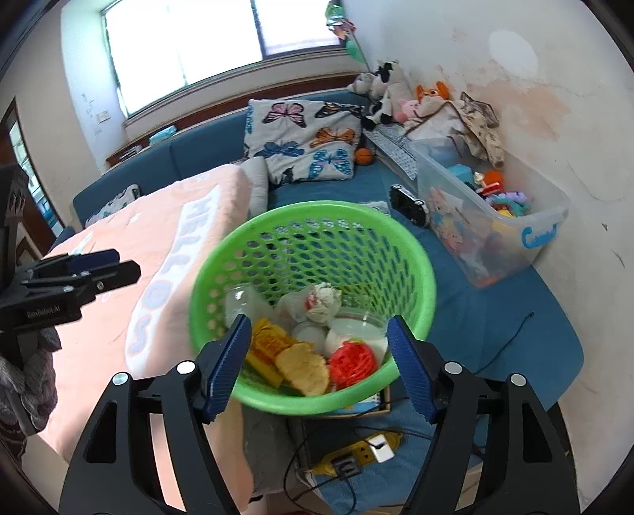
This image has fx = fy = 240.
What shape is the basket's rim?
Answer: Round
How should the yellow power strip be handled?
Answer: Keep it dry and don't pull its cords
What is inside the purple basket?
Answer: The basket is green, not purple, and it holds a mix of red, yellow, white and clear items.
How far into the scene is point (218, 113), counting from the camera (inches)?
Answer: 50.1
